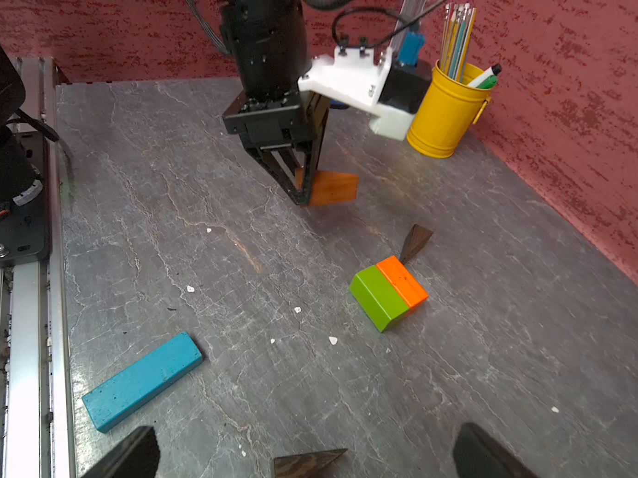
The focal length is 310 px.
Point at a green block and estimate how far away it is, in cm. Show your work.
Position in the image: (373, 290)
Opposite edges: (359, 272), (395, 320)
Size in pixels = √((395 - 359)² + (320 - 272)²) = 60 px
Physical size ≈ 6.1 cm
Depth = focal length × physical size / size in pixels = 310 × 6.1 / 60 = 31.5 cm
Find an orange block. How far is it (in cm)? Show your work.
Position in the image: (397, 275)
Opposite edges: (386, 259), (420, 303)
Size in pixels = √((420 - 386)² + (303 - 259)²) = 56 px
Physical size ≈ 5.9 cm
Depth = focal length × physical size / size in pixels = 310 × 5.9 / 56 = 32.7 cm
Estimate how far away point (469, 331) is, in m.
0.36
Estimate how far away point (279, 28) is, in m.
0.21
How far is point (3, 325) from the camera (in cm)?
27.9
